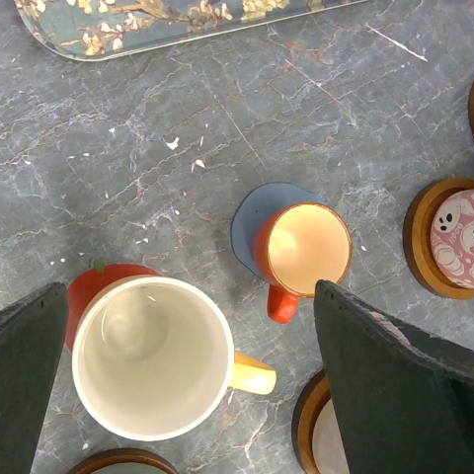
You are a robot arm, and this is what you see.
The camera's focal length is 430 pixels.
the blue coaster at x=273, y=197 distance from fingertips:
21.0 cm
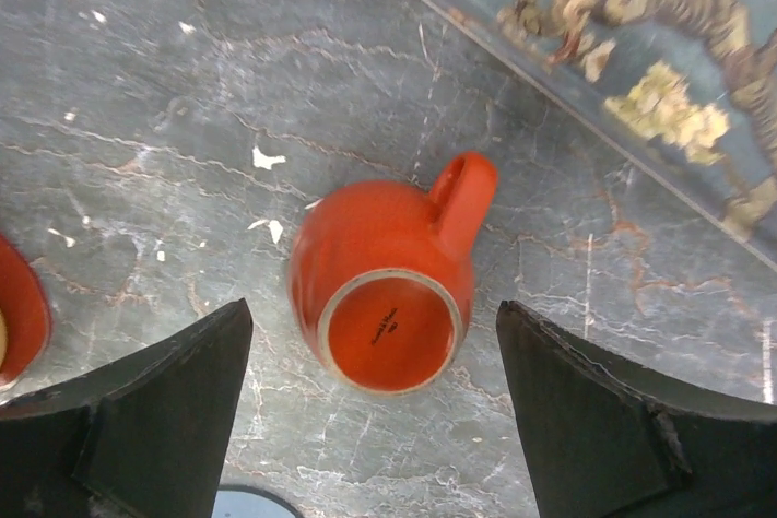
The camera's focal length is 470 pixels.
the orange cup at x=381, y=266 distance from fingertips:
3.3 cm
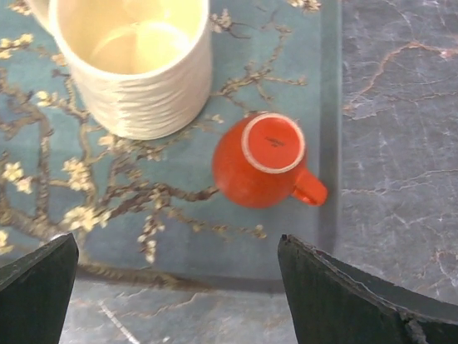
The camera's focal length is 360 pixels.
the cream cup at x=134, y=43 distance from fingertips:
19.5 cm
